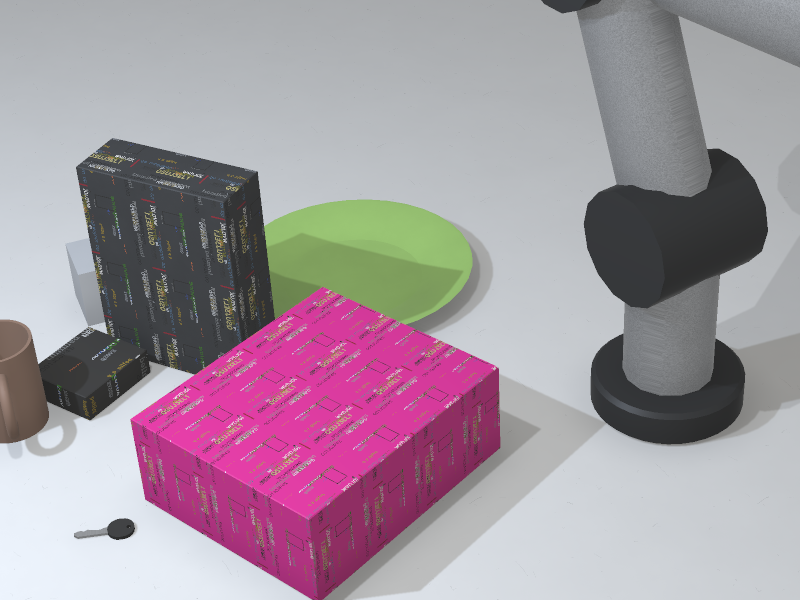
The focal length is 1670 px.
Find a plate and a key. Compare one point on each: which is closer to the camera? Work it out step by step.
Plate: pixel (368, 257), depth ≈ 174.7 cm
Key: pixel (112, 530), depth ≈ 142.6 cm
Depths: 142.6 < 174.7
Closer to the camera: key
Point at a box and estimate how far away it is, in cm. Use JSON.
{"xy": [176, 251], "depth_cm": 152.1}
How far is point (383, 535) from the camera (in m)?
1.389
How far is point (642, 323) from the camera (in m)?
1.454
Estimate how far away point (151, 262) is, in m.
1.545
